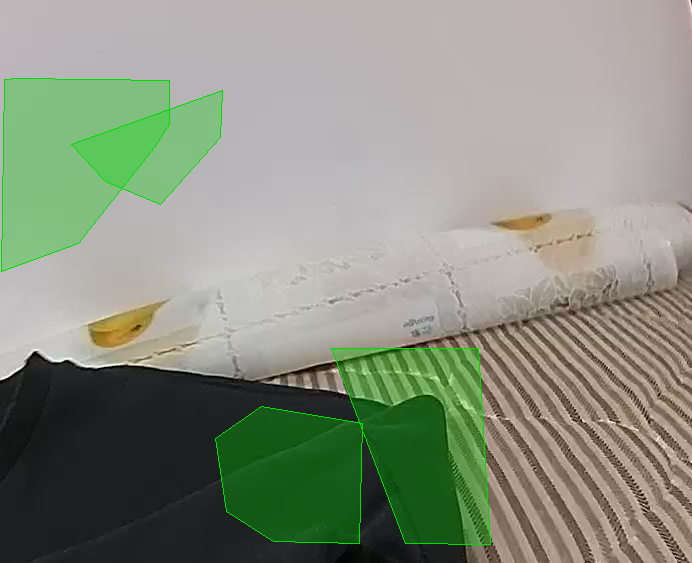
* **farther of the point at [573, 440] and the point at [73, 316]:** the point at [73, 316]
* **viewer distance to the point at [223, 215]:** 36.8 centimeters
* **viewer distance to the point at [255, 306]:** 34.2 centimeters
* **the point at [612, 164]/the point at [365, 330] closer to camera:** the point at [365, 330]
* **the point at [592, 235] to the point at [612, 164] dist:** 8.4 centimeters
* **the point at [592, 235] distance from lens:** 34.9 centimeters
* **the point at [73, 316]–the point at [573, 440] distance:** 30.1 centimeters
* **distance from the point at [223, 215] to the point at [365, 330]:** 11.2 centimeters
